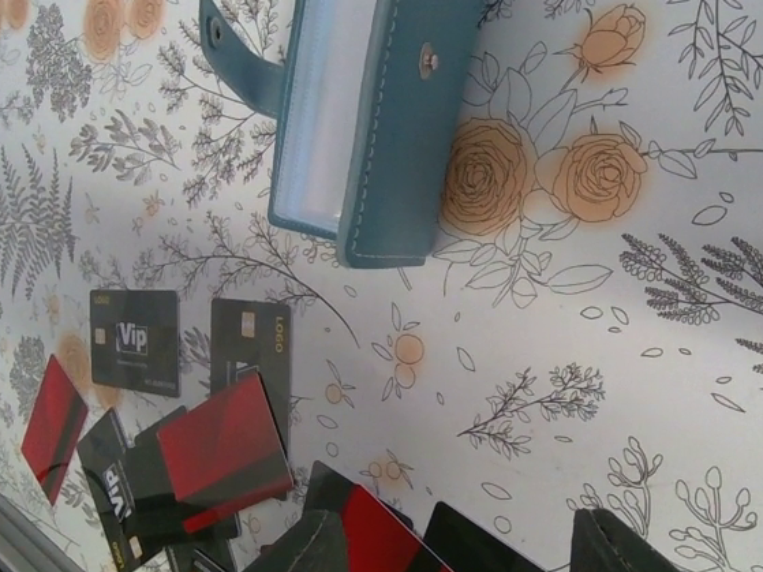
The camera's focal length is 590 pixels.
Since the red credit card @ [59, 406] won't move, the card holder @ [365, 88] must go to the left in the image to meet it.
The glossy black card @ [131, 314], when compared with the card holder @ [365, 88] in the photo, sits on the left.
The red credit card @ [59, 406] is the target; the vertical direction the glossy black card @ [131, 314] needs to travel in the image is down.
Along the image's vertical axis, the card holder @ [365, 88] is displaced from the glossy black card @ [131, 314] in this direction: up.
depth from camera, the glossy black card @ [131, 314] vs the card holder @ [365, 88]: farther
the depth move for the card holder @ [365, 88] to reach the red credit card @ [59, 406], relative to the camera, is farther
